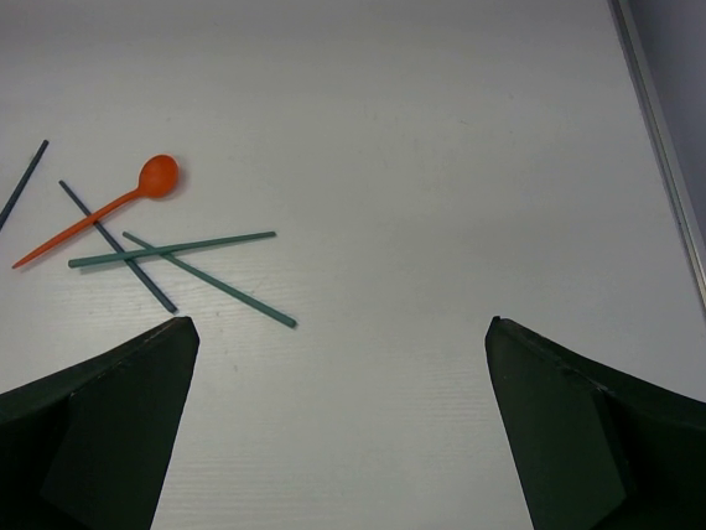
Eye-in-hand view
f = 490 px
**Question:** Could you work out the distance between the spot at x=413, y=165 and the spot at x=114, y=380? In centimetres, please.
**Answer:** ~41 cm

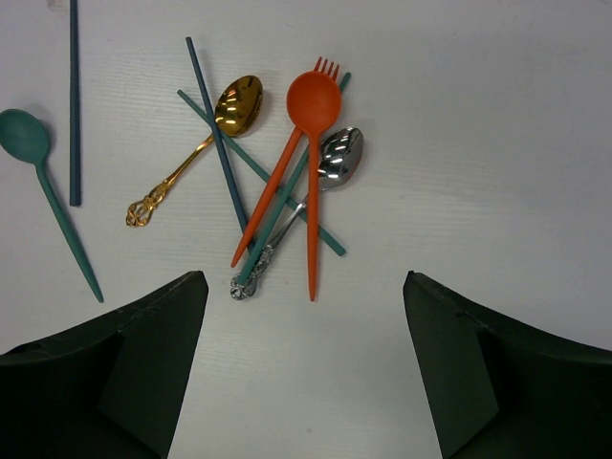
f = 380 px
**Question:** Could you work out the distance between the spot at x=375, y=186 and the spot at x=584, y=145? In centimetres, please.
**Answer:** ~16 cm

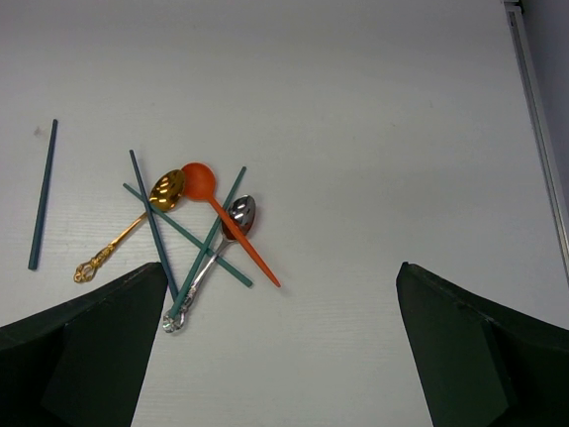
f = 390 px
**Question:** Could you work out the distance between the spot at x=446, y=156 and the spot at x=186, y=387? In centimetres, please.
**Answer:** ~39 cm

